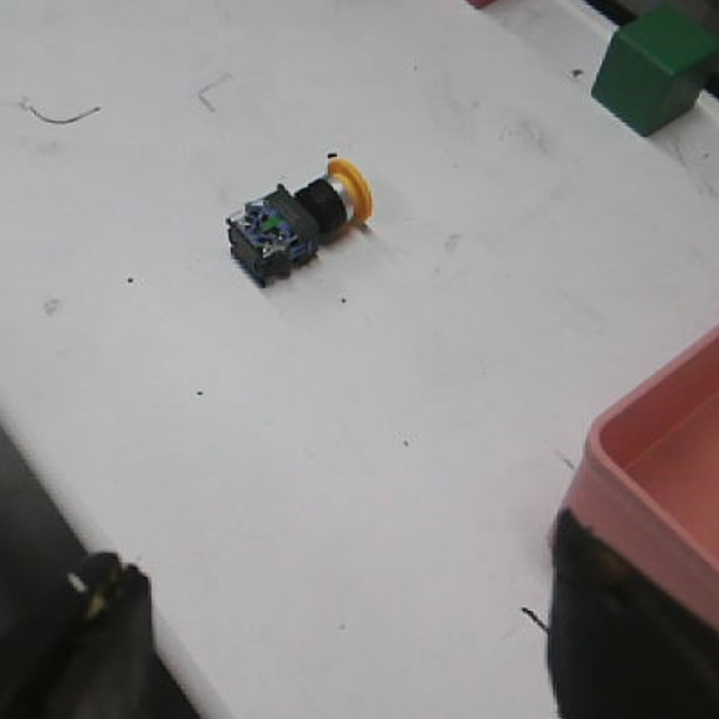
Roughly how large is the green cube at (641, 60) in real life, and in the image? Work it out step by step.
Physical span ≈ 6.4 cm
Opposite edges: (612, 40), (695, 96)
Span in pixels = √((695 - 612)² + (96 - 40)²) = 100 px
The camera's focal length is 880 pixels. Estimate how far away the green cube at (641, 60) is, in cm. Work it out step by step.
Depth = focal length · physical span / span in pixels = 880 · 6.4 / 100 = 56.3 cm
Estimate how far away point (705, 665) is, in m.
0.080
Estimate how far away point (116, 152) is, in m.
0.529
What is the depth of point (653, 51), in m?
0.529
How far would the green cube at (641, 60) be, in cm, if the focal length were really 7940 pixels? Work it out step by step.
Depth = focal length · physical span / span in pixels = 7940 · 6.4 / 100 = 508.2 cm
